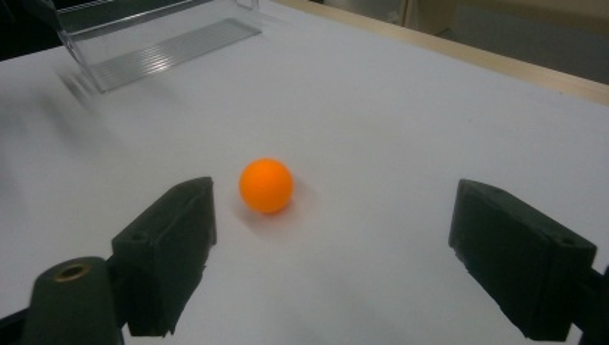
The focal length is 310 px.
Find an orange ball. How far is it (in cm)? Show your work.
Location: (265, 181)
Edge pixels: (266, 158), (266, 212)
Size in pixels = 212 - 158 = 54 px
Physical size ≈ 3.8 cm
Distance from the camera = focal length × physical size / size in pixels = 310 × 3.8 / 54 = 21.8 cm
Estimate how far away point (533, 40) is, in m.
1.82
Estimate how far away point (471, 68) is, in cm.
38.7
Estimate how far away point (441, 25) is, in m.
1.97
